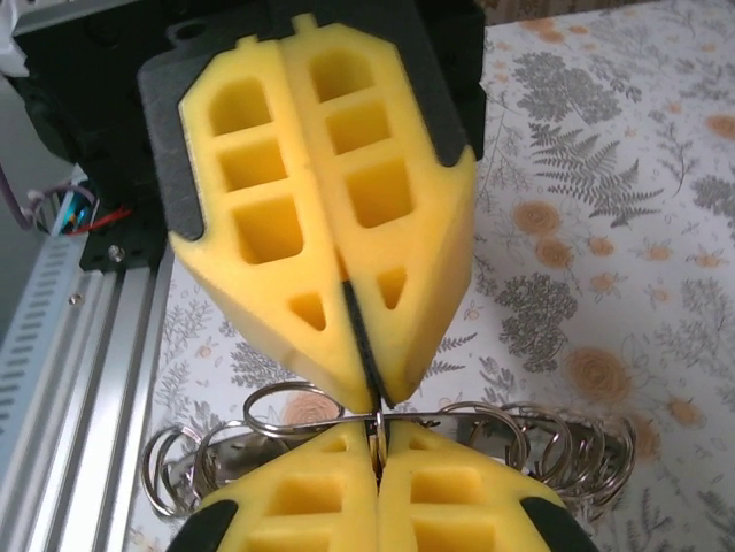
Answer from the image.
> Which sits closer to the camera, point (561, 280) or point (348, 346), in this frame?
point (348, 346)
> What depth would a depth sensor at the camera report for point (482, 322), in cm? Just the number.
33.3
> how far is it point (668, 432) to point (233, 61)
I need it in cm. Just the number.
31.7
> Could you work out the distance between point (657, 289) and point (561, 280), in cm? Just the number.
7.0
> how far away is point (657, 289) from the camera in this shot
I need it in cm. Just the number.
33.7
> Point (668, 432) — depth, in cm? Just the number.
27.5
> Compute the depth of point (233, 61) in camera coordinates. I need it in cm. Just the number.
8.0
